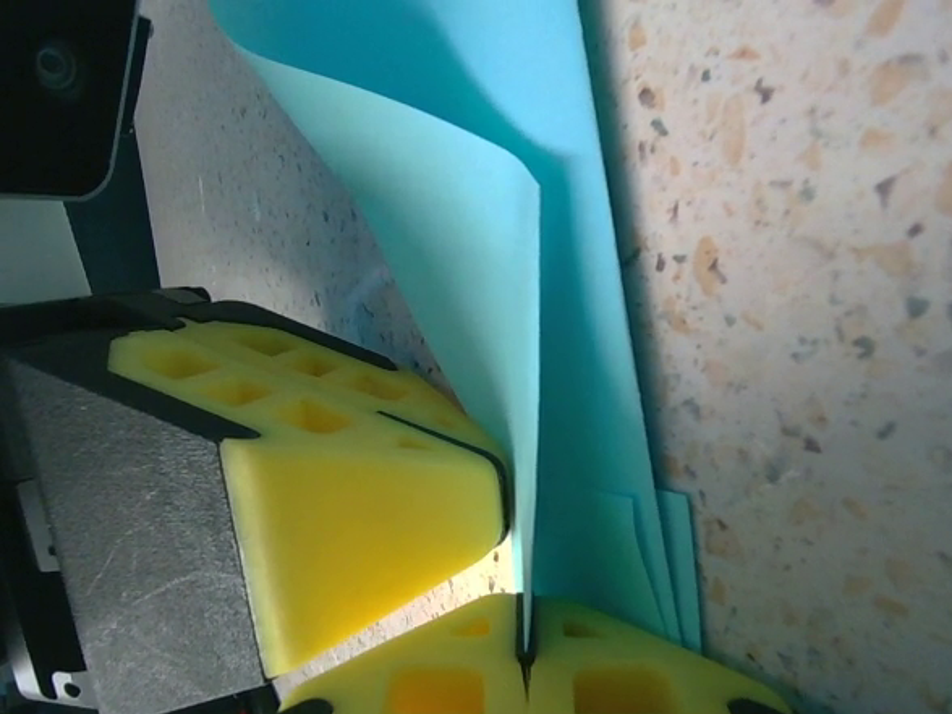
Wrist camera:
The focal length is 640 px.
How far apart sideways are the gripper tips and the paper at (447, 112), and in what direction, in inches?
Should be 0.5in to the left.
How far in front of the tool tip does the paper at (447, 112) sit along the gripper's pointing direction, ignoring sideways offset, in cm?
Estimated 3.2cm.
